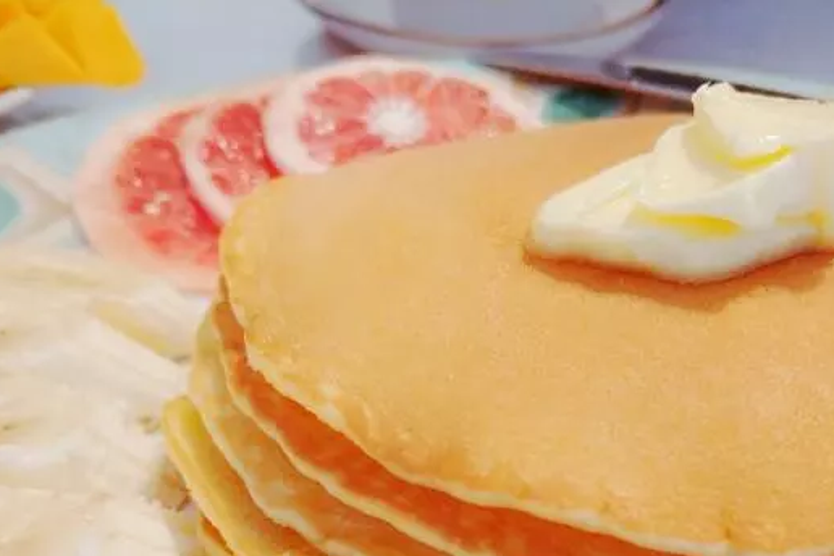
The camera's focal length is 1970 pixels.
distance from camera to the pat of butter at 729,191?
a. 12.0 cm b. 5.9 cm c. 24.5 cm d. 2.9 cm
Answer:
c
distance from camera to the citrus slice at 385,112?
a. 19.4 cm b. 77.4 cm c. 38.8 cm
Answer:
c
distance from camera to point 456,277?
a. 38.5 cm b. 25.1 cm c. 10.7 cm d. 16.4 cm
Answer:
b
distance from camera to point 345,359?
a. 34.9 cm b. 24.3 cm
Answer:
b
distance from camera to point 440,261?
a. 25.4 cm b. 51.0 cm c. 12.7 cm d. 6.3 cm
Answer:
a
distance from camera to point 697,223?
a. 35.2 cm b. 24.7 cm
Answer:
b
